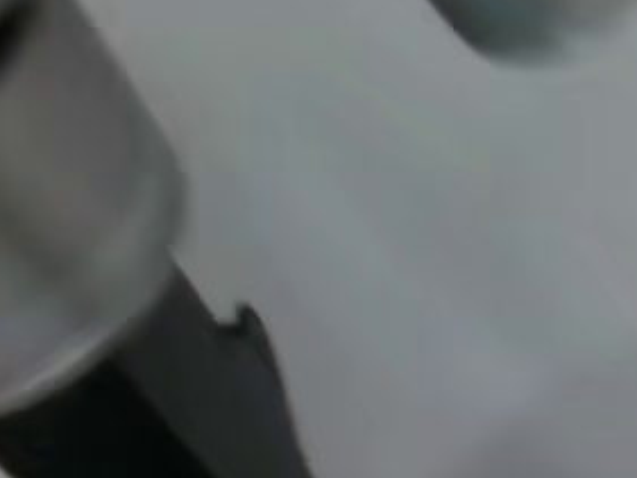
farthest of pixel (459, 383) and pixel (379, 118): pixel (379, 118)
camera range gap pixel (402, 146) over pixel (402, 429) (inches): 3
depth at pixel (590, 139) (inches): 19
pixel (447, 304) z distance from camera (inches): 18
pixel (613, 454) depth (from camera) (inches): 17
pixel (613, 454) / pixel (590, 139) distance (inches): 5
